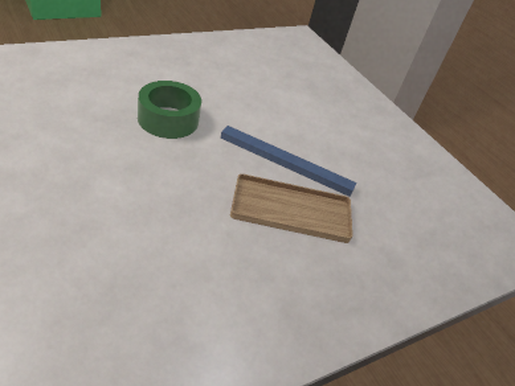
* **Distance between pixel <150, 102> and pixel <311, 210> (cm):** 33.1 centimetres
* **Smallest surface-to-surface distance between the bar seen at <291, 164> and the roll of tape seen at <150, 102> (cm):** 4.7 centimetres
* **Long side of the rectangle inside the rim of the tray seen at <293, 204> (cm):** 18.4 centimetres
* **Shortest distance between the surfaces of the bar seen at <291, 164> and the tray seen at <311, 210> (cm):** 1.7 centimetres
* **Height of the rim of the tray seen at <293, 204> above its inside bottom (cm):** 1.0 centimetres
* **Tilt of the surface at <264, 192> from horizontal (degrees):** 0°
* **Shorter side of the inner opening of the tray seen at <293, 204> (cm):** 8.8 centimetres
